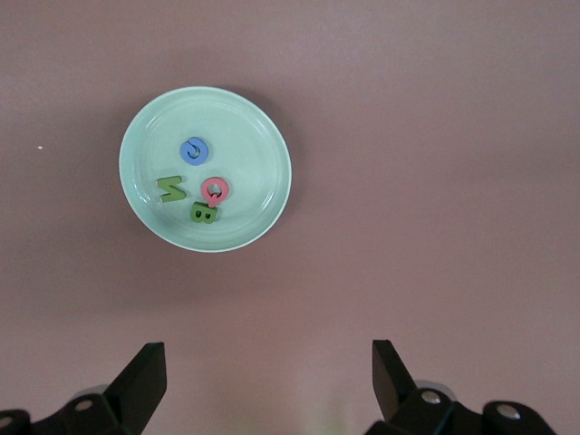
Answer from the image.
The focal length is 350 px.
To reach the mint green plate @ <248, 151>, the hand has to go left.
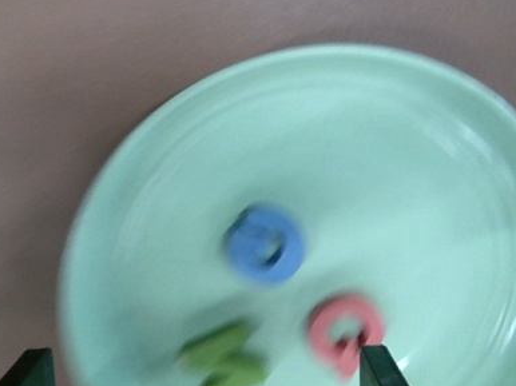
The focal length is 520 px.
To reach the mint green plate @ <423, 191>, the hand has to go right.
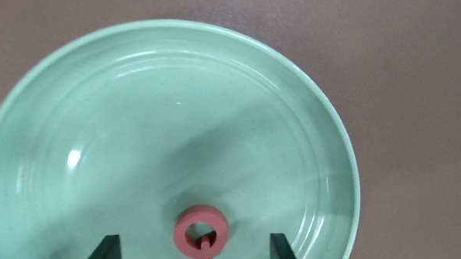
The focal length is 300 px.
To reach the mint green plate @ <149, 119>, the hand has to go left.
